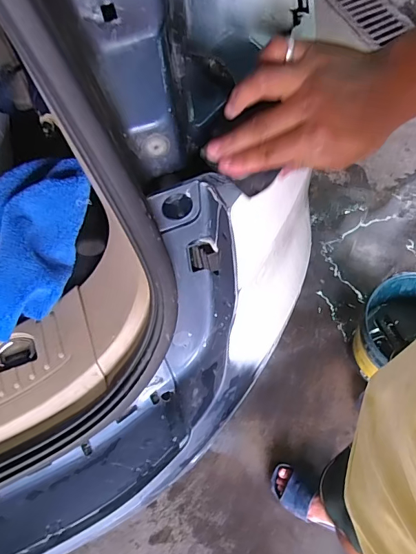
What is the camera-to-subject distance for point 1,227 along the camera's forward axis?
0.509 meters

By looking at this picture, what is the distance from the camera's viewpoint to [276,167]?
35.2 cm

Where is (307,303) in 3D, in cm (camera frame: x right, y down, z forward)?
(37.3, 10.2, 139.6)

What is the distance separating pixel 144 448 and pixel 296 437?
0.841m

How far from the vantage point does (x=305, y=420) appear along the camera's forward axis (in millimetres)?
1217

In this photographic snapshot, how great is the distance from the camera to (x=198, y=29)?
40.8 cm

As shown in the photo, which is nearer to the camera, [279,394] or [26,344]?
[26,344]

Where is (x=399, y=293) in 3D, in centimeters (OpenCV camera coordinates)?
(60.0, 5.2, 114.2)

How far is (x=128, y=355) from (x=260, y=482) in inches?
35.83

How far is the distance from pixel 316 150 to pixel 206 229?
133 mm

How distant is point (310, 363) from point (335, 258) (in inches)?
17.13

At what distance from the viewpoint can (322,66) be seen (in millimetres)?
325

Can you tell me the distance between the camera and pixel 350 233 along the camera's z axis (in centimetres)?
151.3

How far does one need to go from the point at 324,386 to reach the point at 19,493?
0.980m

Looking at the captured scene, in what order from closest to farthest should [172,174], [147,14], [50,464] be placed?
[147,14]
[172,174]
[50,464]

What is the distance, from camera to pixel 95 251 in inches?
21.80

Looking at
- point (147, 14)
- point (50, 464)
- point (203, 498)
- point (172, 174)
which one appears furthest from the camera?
point (203, 498)

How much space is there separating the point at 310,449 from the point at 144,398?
34.58 inches

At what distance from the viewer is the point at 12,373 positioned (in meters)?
0.524

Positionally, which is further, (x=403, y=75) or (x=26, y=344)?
(x=26, y=344)

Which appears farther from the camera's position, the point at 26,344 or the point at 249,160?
the point at 26,344

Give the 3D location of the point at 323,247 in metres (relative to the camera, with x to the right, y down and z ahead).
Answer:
(0.458, -0.109, 1.495)

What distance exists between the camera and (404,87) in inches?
12.81
